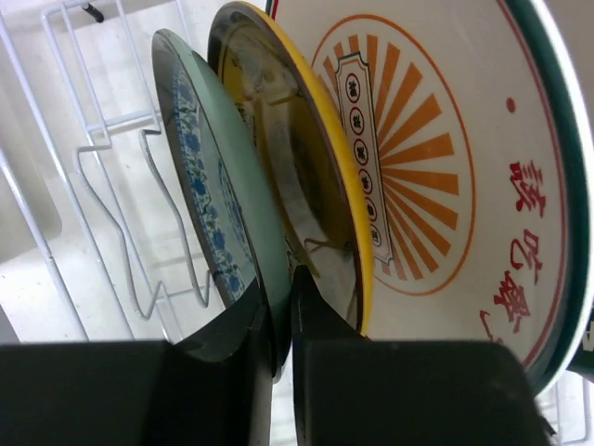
How far away from the viewer does pixel (242, 153) sit?
Somewhere near 0.108 metres.
Please determine how far apart pixel (97, 41) and pixel (195, 241) are.
It comes to 0.135 metres.
Determine the distance from pixel (189, 233) to pixel (242, 153).
About 0.154 metres, straight-line.
